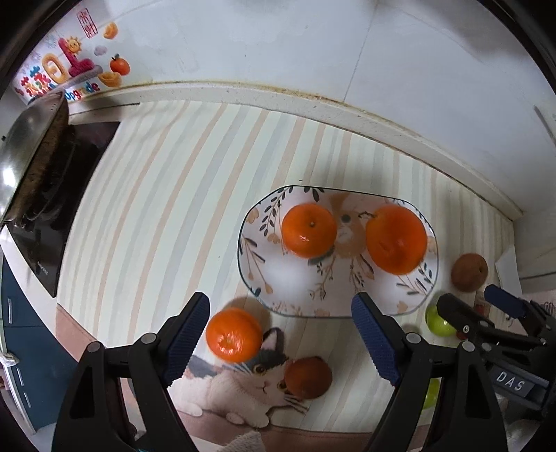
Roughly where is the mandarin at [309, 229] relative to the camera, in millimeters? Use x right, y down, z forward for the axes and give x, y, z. (32, -6, 221)
